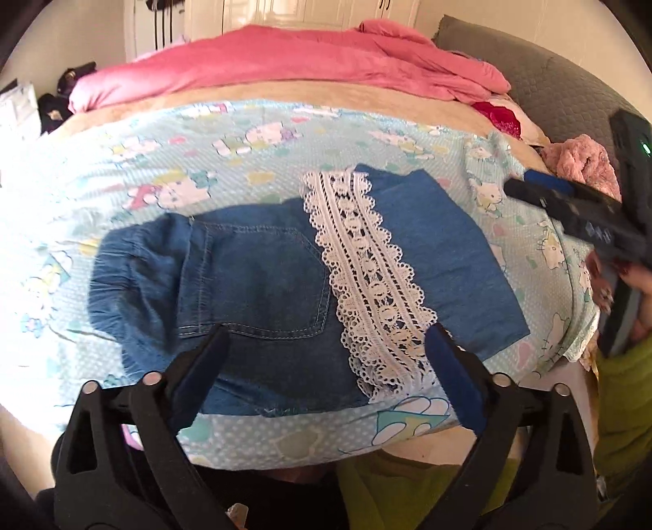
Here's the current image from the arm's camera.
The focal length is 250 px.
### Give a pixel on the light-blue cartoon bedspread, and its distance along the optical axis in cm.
column 253, row 135, 34.2cm

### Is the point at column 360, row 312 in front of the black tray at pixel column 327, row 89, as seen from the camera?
I'd need a view that shows the black tray, and this one doesn't.

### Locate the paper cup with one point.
I can't see the paper cup here.

